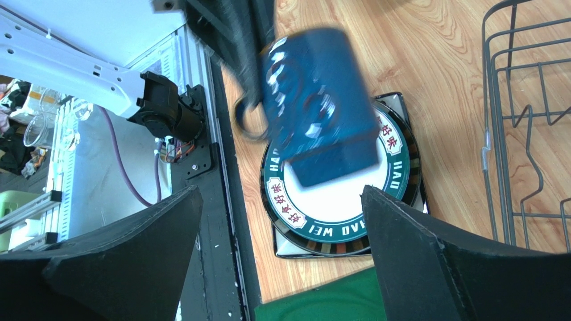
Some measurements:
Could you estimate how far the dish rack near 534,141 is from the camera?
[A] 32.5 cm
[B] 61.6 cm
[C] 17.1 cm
A
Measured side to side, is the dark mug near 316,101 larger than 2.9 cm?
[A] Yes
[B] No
A
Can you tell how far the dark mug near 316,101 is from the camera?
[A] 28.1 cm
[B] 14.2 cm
B
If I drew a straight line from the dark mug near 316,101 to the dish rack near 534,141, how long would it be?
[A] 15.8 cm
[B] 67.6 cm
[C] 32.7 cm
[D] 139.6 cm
C
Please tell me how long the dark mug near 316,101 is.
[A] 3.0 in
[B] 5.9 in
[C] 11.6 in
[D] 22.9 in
A
